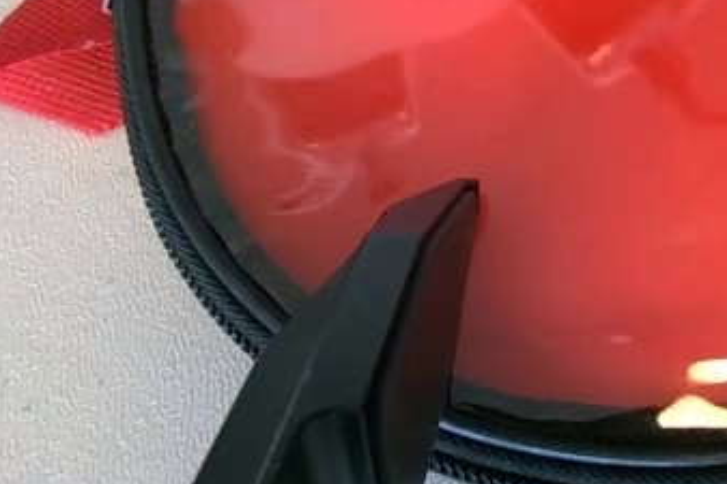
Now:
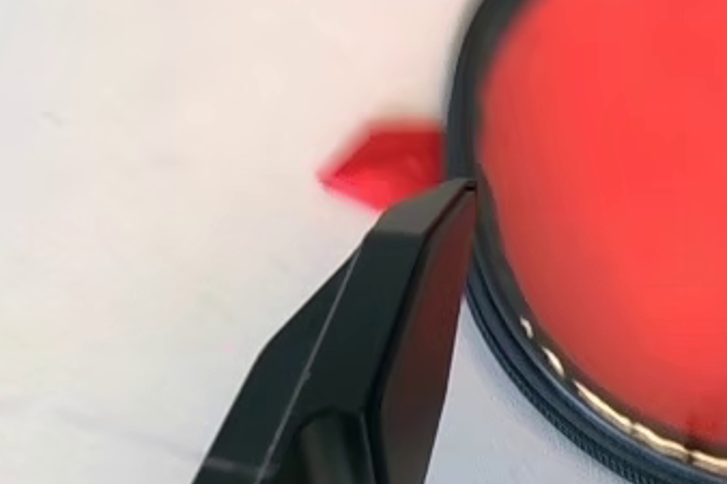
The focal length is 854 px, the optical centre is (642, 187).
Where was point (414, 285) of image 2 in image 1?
on the gripper
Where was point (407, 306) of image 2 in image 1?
on the gripper
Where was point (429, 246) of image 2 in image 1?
on the gripper
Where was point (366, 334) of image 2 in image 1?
on the gripper
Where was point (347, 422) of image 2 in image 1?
on the gripper
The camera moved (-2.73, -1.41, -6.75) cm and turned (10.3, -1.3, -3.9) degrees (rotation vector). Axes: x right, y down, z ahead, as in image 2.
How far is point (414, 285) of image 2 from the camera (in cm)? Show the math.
Match in image 1: it moves with the camera, so can't triangulate
Depth ≈ 9.5 cm
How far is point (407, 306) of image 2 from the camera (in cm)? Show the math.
Match in image 1: it moves with the camera, so can't triangulate
Depth ≈ 9.2 cm
